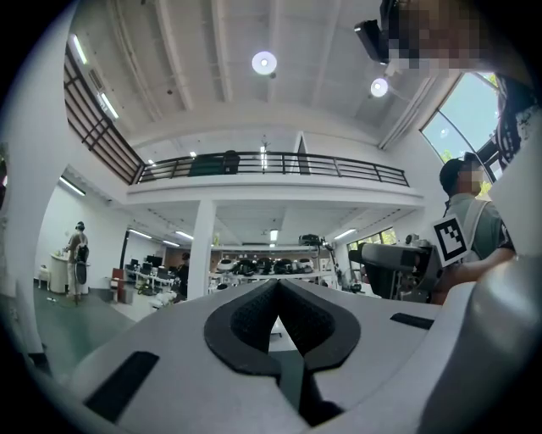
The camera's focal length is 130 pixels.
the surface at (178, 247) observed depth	242.7 inches
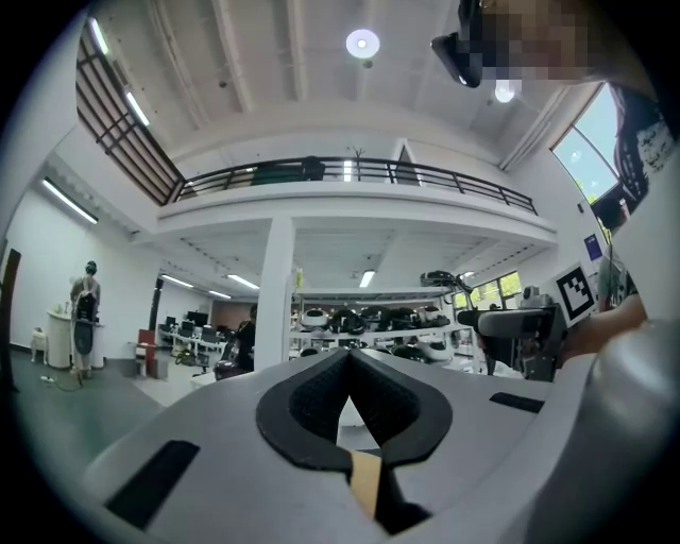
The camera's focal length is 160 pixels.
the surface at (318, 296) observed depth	70.8 inches
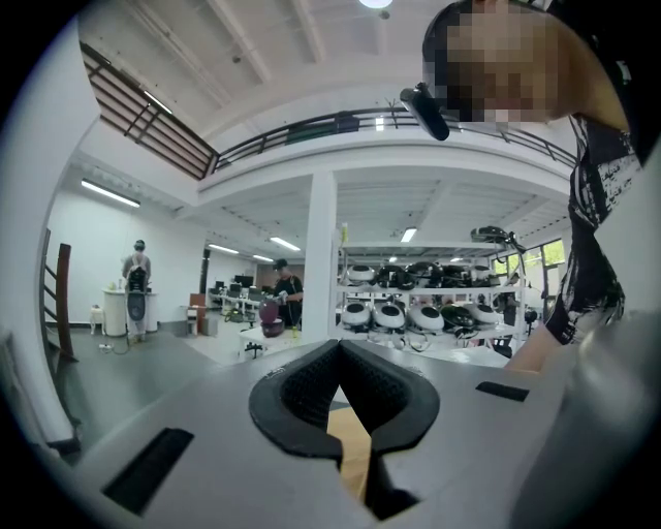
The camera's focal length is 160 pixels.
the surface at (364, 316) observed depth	55.9 inches
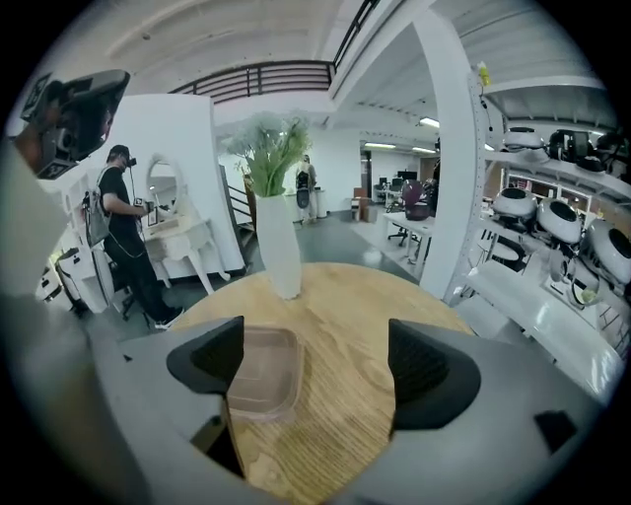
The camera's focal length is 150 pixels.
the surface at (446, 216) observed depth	33.7 inches
